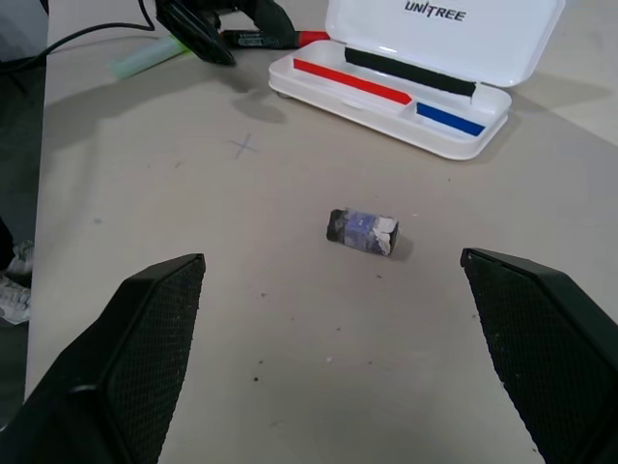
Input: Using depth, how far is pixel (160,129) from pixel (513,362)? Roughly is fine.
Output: 0.31 m
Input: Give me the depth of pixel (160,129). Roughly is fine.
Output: 0.32 m
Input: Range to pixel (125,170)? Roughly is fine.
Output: 0.28 m
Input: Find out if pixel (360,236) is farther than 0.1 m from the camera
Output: Yes
